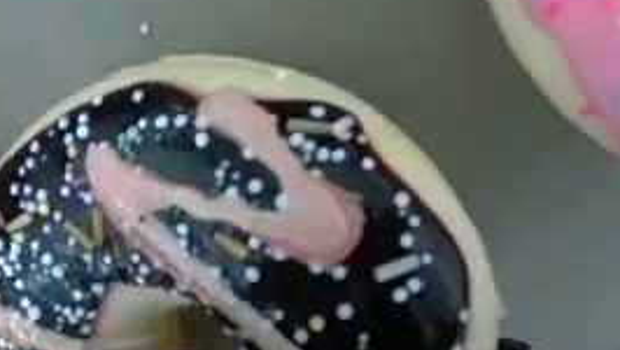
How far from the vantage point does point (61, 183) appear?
8.8 centimetres

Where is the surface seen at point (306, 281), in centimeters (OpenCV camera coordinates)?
(0.0, 1.2, 8.3)

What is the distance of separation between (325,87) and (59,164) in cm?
3.2

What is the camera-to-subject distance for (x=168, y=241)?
8.4 cm

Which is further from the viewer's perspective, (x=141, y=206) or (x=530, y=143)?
(x=530, y=143)

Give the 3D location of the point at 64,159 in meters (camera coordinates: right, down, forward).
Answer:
(-0.029, -0.002, 0.087)

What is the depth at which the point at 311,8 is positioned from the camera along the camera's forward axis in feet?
0.34

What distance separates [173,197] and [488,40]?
0.156 feet

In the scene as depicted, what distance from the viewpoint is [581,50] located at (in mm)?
76

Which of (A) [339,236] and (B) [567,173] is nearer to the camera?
(A) [339,236]

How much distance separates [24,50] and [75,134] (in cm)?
2.9

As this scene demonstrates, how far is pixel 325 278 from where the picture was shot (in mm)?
83

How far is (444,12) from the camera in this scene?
0.10 m

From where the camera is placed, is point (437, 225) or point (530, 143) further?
point (530, 143)

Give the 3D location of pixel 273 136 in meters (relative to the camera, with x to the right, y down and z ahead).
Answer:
(-0.004, -0.004, 0.081)

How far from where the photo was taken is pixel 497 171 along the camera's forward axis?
0.359 feet

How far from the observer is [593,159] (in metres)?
0.11

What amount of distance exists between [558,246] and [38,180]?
2.91 inches

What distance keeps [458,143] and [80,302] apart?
0.06m

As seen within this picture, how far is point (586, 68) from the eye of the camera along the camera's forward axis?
0.253ft
